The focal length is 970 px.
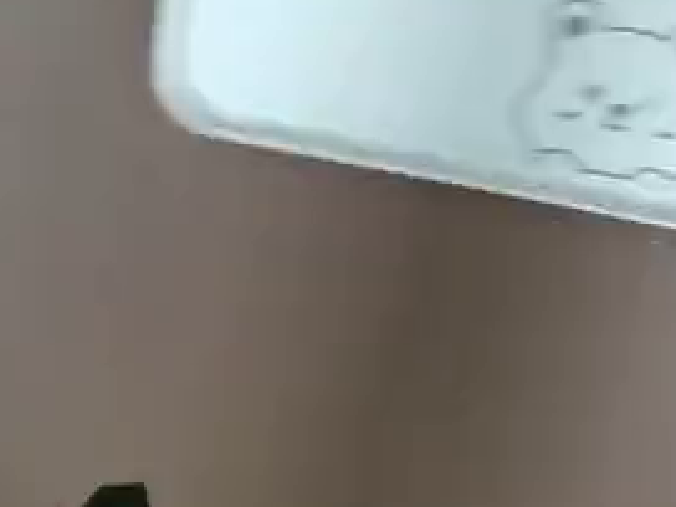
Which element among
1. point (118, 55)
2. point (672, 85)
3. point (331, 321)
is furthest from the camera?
point (331, 321)

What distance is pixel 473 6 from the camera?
46.2cm

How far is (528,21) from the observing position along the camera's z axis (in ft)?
1.51

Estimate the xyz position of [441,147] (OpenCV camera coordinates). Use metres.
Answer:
(0.053, -0.055, 0.493)

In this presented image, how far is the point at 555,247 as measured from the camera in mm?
504

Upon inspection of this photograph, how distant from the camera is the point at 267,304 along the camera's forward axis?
54.9cm

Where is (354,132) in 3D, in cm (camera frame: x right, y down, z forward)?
(0.9, -6.3, 49.9)

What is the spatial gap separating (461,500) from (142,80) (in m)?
0.30

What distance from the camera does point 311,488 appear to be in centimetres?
59.0

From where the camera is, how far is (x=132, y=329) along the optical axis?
570 millimetres

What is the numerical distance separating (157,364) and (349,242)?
0.445 ft

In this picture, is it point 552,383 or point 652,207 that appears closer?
point 652,207

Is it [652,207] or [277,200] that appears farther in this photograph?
[277,200]

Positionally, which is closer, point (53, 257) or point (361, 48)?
point (361, 48)

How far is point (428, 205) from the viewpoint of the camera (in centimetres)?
50.8

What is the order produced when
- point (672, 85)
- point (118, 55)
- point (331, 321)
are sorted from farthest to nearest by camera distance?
point (331, 321)
point (118, 55)
point (672, 85)

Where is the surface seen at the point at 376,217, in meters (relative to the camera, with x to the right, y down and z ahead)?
(0.021, -0.020, 0.517)

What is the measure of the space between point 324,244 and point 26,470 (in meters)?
0.24

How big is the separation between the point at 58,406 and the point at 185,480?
8.5 centimetres

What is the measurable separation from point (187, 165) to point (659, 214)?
25.0 centimetres

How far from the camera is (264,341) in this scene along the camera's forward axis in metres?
0.56

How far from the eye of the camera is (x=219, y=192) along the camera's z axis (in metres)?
0.53

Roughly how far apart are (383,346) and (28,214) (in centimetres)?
20.6
